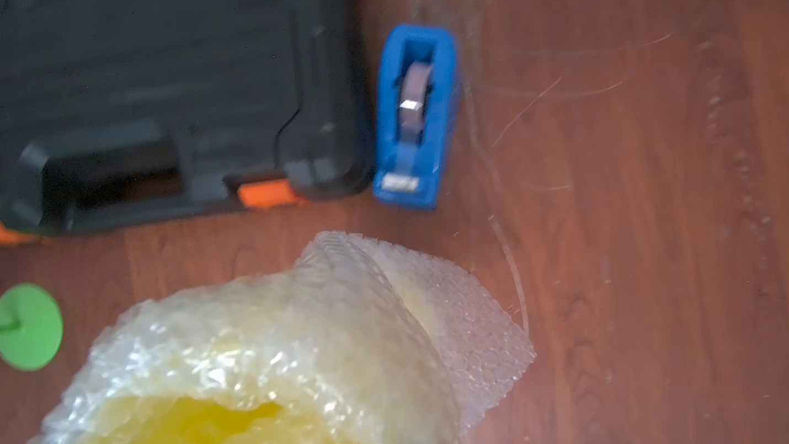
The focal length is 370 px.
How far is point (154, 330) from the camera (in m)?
0.08
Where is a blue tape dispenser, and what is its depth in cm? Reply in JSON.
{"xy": [421, 69], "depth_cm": 26.6}
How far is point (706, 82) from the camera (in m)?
0.30
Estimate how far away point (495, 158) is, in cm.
31.2
